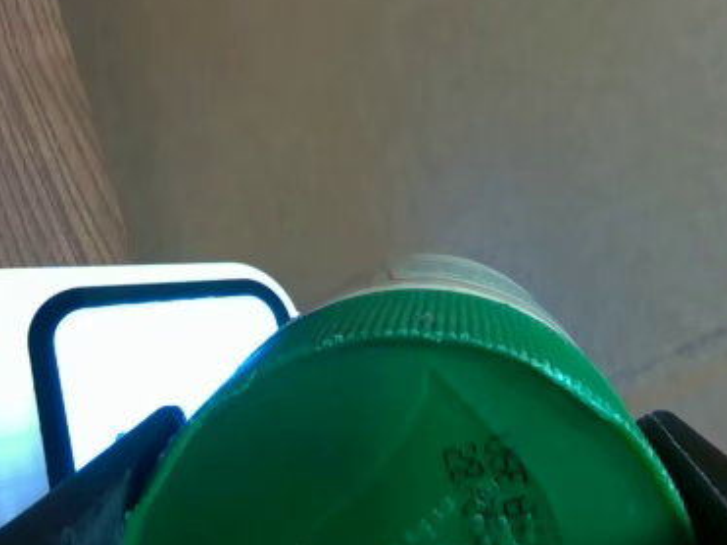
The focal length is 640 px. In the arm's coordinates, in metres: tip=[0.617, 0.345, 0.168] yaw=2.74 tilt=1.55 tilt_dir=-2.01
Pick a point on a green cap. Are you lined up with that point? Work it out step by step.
Green cap: at (418, 438)
Going straight down, the gripper lands: left of the picture
Error right in the picture ≈ -0.020 m (as if seen from straight overhead; perspective puts the point's pixel right of the landing spot)
Error up in the picture ≈ -0.019 m
Picture right, in the arm's axes = (cos(yaw), sin(yaw)) = (cos(2.74), sin(2.74)) = (-0.920, 0.391)
Picture up, in the arm's axes = (-sin(yaw), cos(yaw)) = (-0.391, -0.920)
Move = error right * picture right + error up * picture up = -0.020 * (-0.920, 0.391) + (-0.019) * (-0.391, -0.920) = (0.026, 0.010) m
Target = tip + move = (0.617, 0.345) + (0.026, 0.010) = (0.643, 0.355) m
Distance to move = sqrt(0.026^2 + 0.010^2) = 0.028 m
Lined up (within 0.02 m)? 0.028 >= 0.02, so no
